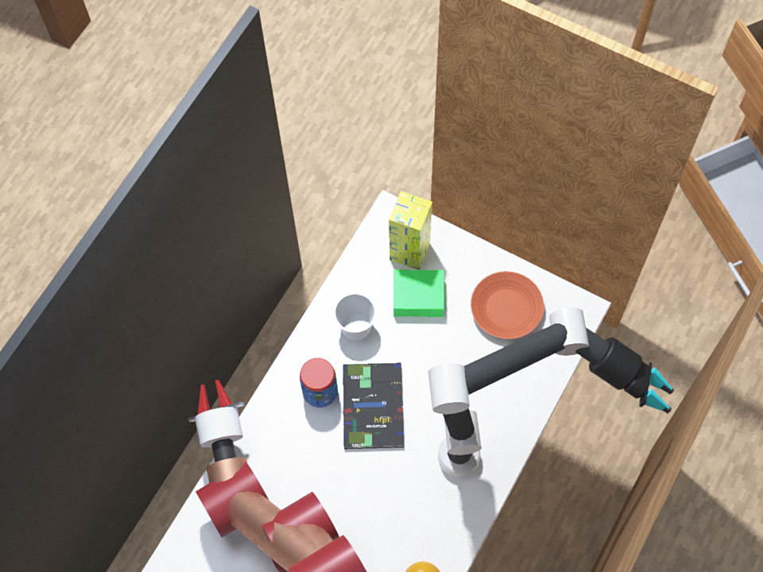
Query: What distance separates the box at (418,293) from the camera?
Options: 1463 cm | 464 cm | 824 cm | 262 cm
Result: 262 cm
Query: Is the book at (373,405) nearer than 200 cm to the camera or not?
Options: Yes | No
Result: No
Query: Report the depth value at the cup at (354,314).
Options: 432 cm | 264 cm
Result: 264 cm
